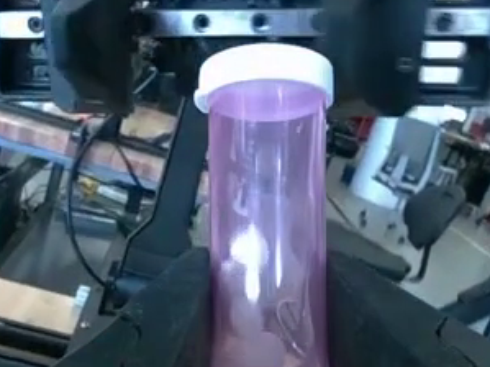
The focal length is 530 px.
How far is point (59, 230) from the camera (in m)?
2.669
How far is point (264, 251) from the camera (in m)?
0.097
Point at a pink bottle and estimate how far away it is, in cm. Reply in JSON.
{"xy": [266, 81], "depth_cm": 10.3}
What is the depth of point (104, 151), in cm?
154.2
